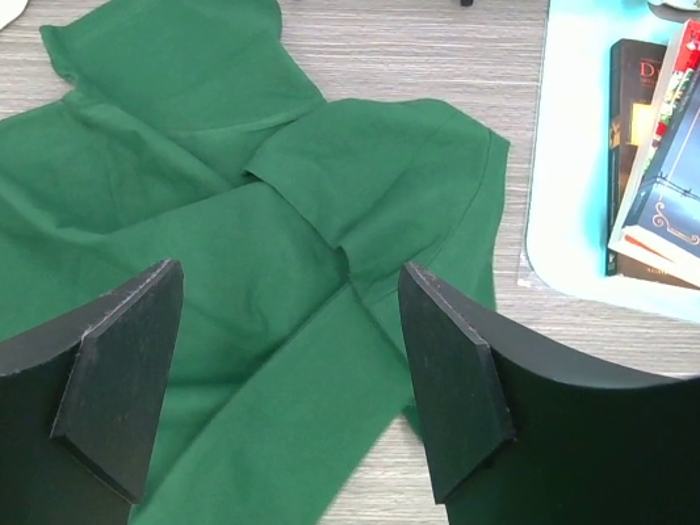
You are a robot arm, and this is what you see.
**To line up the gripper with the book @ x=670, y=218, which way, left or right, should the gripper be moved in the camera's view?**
right

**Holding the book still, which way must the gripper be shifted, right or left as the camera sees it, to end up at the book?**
right

